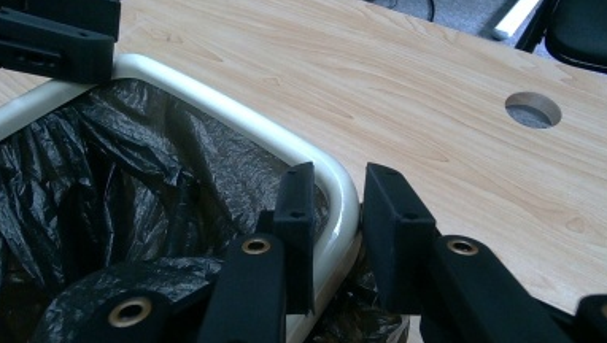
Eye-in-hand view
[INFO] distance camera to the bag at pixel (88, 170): 0.163 metres.
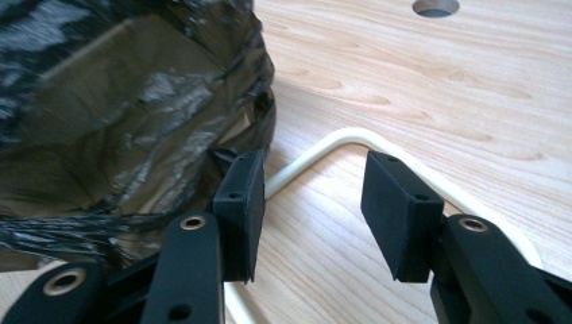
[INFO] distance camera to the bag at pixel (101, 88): 0.124 metres.
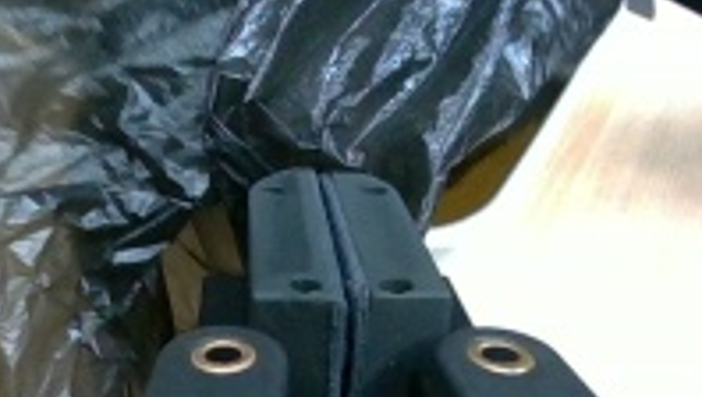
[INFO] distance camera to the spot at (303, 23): 0.136 metres.
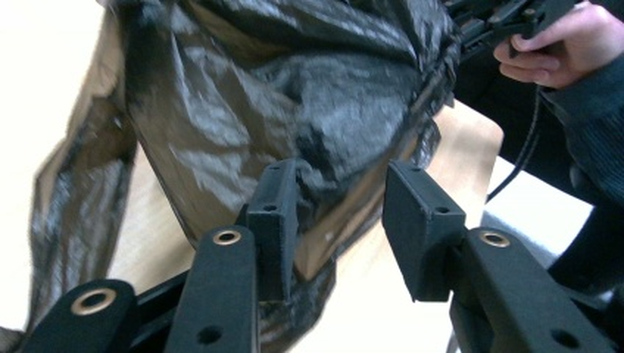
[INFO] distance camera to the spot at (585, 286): 0.434 metres.
